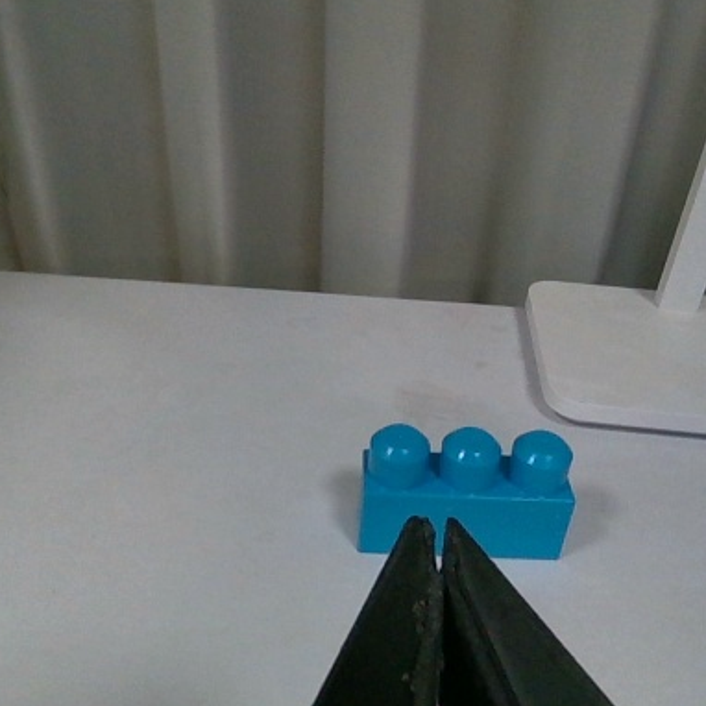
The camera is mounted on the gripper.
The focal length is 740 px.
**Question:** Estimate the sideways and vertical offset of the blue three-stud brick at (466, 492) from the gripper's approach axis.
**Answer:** 4.2 centimetres right and 13.6 centimetres down.

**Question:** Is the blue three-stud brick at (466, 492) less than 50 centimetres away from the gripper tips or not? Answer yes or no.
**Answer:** Yes.

